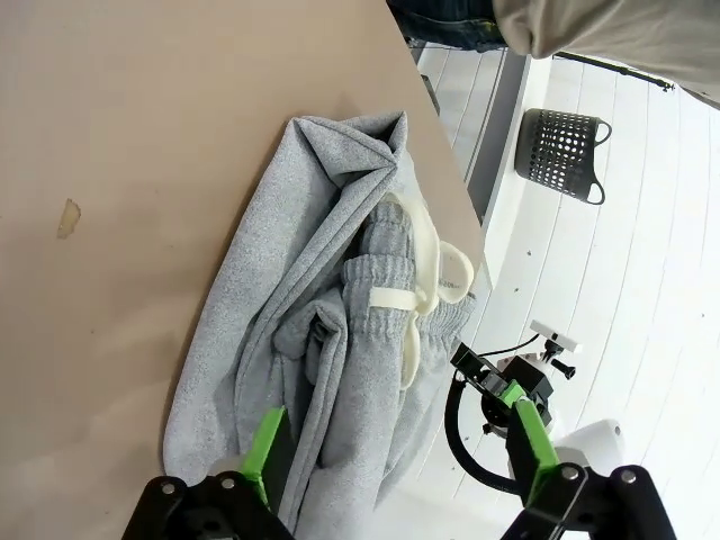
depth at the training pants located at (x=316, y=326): 19.8 centimeters
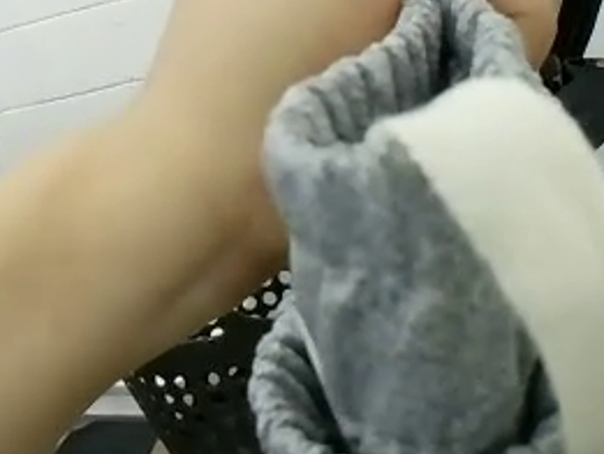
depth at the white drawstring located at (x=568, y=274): 7.3 centimeters
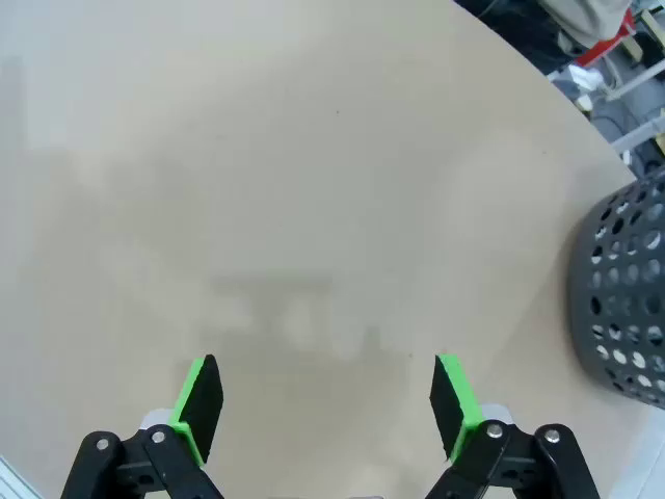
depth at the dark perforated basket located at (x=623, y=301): 21.5 centimeters
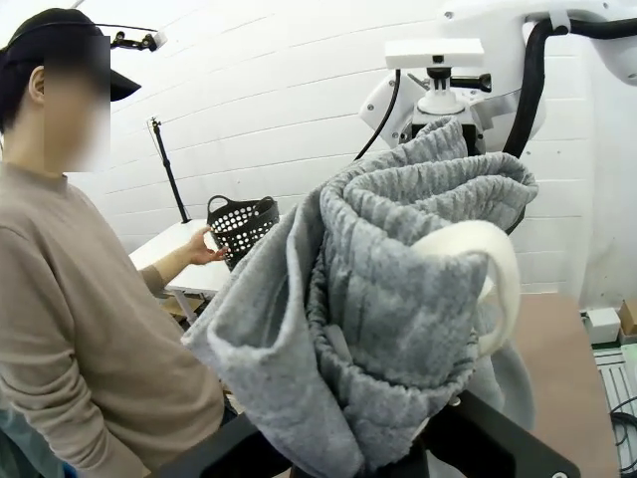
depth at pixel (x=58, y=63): 35.2 centimeters
